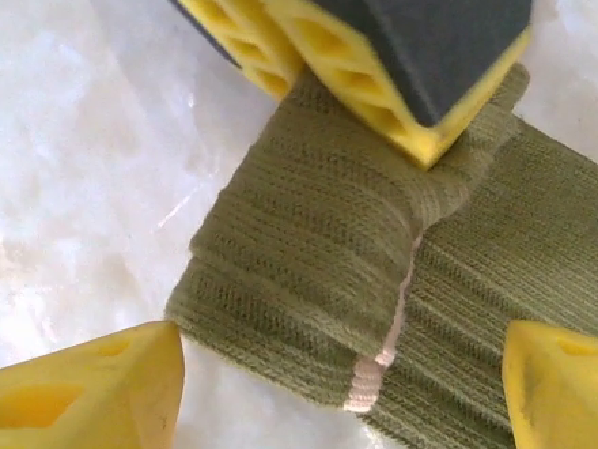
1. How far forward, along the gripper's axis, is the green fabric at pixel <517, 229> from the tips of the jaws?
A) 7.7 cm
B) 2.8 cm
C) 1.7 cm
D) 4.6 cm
D)
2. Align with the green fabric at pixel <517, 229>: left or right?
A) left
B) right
B)
